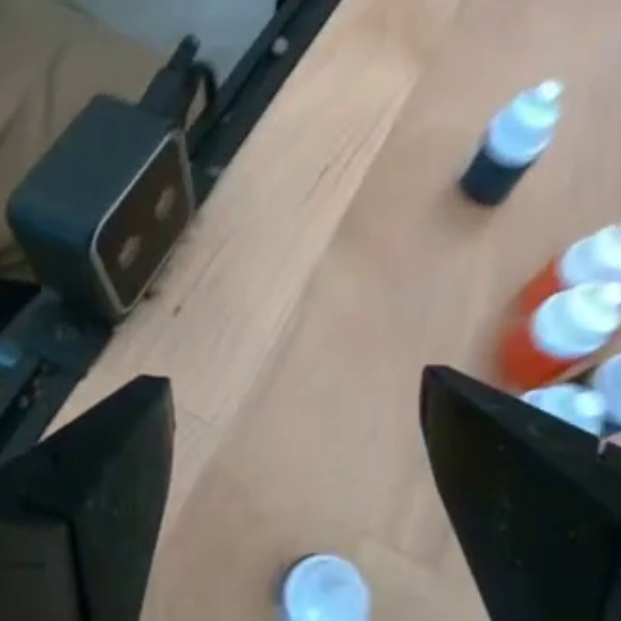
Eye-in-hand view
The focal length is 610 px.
Is the fingertip distance to the white cap seen at [323, 589] shorter than 0.81 inches?
=> no
